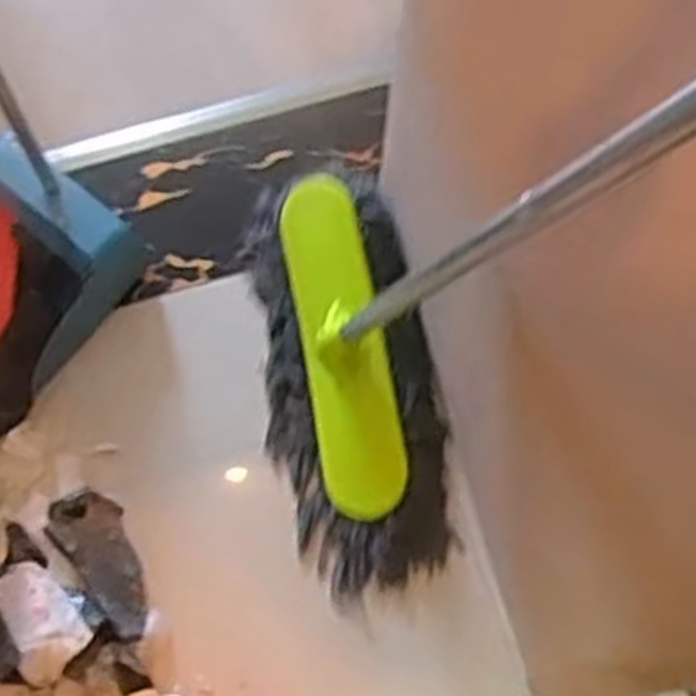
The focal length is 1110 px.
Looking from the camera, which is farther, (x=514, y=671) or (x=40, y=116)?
(x=40, y=116)

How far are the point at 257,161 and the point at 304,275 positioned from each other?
221 millimetres

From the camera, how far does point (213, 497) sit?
4.157 ft

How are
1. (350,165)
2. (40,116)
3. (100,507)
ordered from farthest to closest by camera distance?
(40,116) > (350,165) > (100,507)

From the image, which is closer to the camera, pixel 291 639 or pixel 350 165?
pixel 291 639

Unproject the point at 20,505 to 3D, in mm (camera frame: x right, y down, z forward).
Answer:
(-357, 172, 1203)

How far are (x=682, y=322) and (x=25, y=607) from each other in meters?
0.698

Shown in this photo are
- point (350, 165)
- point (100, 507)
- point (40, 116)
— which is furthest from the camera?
point (40, 116)

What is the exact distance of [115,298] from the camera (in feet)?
4.284

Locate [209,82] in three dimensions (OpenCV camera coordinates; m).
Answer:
(-0.193, -0.369, 1.523)

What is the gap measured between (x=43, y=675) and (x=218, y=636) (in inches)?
7.38

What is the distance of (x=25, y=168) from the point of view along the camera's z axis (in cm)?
123.6

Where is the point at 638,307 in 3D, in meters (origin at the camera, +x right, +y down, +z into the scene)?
(0.212, -0.030, 0.832)

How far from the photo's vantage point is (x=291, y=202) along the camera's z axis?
4.026 feet

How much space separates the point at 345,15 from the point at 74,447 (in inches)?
26.95

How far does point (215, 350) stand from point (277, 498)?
0.186m

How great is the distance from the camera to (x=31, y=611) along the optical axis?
1116 mm

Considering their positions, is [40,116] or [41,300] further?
[40,116]

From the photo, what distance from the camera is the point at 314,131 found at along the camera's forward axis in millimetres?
1376

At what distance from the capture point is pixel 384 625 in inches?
48.34

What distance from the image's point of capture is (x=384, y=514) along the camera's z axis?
1.186 metres

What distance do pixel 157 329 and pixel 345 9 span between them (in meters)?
0.519

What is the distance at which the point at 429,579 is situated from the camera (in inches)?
49.05
